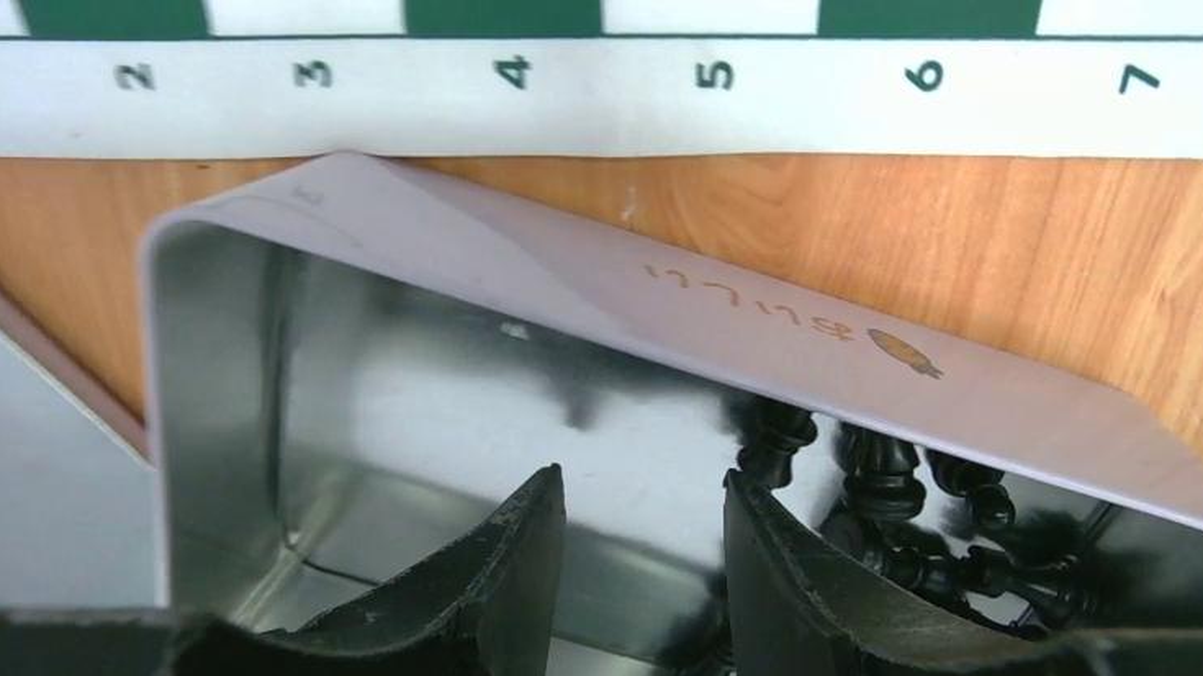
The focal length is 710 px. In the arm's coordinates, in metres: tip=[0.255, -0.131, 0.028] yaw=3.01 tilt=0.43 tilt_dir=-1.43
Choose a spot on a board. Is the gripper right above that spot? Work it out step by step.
Board: at (81, 77)
Spot straight below the gripper: (654, 438)
Error right in the image ~ -0.112 m
Error up in the image ~ 0.076 m
Image right, in the arm's axes = (cos(yaw), sin(yaw)) = (cos(3.01), sin(3.01)) = (-0.991, 0.131)
Image up, in the arm's axes = (-sin(yaw), cos(yaw)) = (-0.131, -0.991)
Move = error right * image right + error up * image up = -0.112 * (-0.991, 0.131) + 0.076 * (-0.131, -0.991) = (0.101, -0.090) m
Goal = tip + move = (0.255, -0.131) + (0.101, -0.090) = (0.356, -0.221) m
Length of the move = sqrt(0.101**2 + (-0.090)**2) = 0.135 m
Lined up (within 0.02 m)? 0.135 >= 0.02, so no
